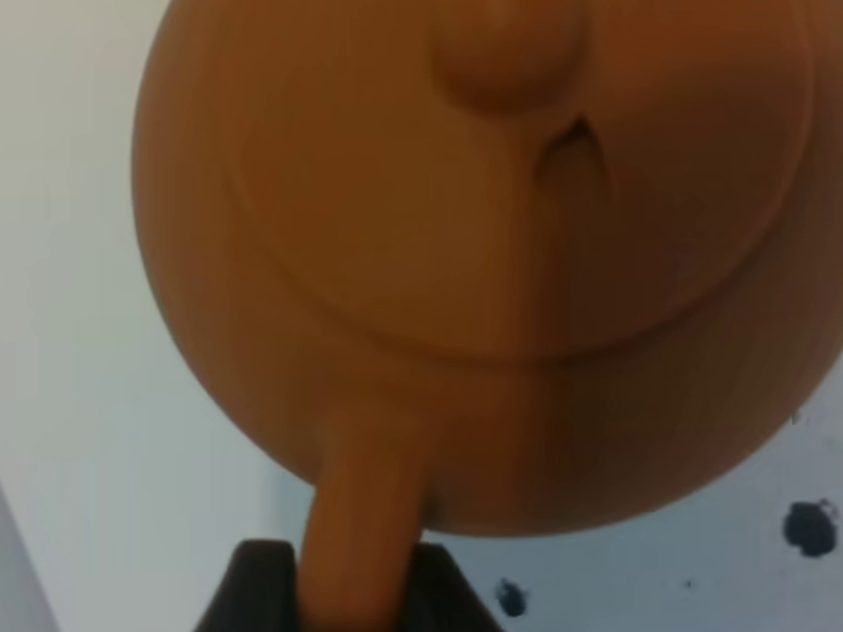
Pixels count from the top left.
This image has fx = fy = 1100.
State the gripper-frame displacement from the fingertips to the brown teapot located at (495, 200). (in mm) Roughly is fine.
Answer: right: 12, up: 46, back: 5
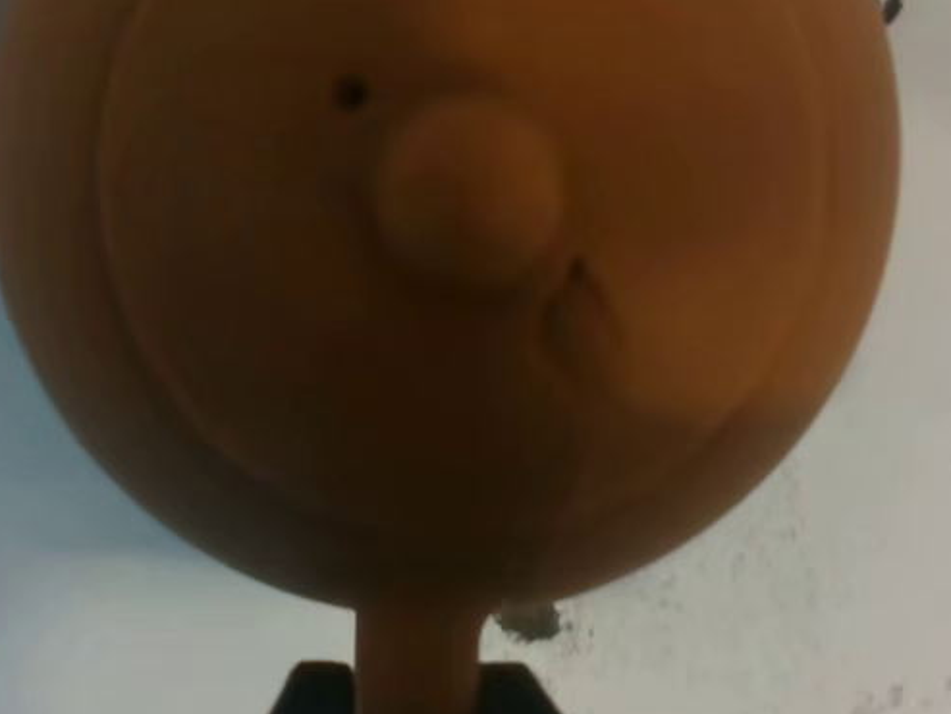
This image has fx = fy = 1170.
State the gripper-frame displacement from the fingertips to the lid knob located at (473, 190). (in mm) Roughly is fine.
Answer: right: 3, up: 56, back: 8
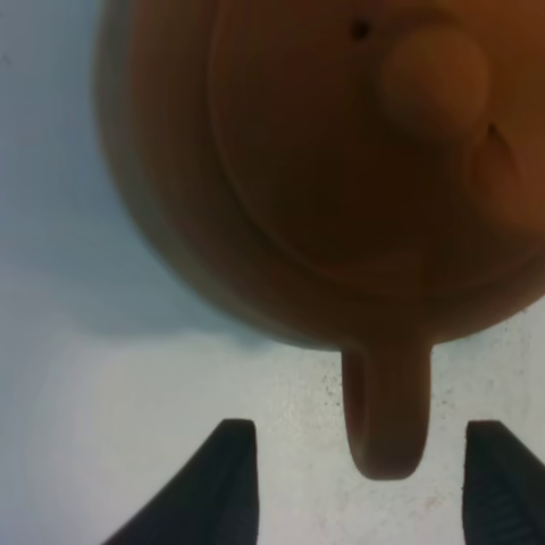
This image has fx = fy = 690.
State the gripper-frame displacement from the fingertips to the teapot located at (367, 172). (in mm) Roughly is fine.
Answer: left: 1, up: 54, back: 16
